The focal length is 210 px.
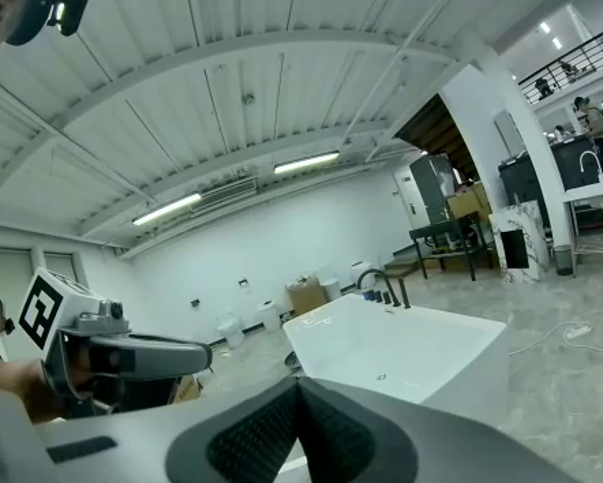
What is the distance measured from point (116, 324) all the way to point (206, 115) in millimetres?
2497

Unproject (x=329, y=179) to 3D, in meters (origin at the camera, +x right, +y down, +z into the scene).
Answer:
(0.623, -1.401, 4.604)

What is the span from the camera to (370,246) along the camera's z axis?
4.737 metres

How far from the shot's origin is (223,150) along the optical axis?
9.004 feet

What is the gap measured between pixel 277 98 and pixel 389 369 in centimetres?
288.5

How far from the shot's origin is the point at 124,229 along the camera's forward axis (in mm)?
3264

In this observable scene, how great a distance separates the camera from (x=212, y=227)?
13.723ft

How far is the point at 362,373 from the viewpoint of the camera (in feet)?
4.290

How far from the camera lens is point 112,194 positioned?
2.255 m

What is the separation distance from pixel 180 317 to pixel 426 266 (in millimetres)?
5109

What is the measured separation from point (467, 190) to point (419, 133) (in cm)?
173.9

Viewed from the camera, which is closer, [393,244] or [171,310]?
[171,310]

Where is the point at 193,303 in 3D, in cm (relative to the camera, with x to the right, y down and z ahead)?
(-227.0, 124.2, 384.5)

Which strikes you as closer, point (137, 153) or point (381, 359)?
point (381, 359)

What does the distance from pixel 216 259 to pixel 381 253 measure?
375.1cm

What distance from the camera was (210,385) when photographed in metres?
2.070

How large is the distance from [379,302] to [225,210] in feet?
11.187

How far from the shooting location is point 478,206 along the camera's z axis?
2332 mm

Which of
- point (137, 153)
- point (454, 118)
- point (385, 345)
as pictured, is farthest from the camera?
point (454, 118)

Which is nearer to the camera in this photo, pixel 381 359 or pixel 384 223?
pixel 381 359

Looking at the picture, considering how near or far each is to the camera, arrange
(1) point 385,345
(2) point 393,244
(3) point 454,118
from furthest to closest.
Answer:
(2) point 393,244
(3) point 454,118
(1) point 385,345

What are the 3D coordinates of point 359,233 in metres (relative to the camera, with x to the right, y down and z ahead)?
(1.345, -0.191, 4.731)

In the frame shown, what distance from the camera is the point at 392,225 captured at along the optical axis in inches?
194.35
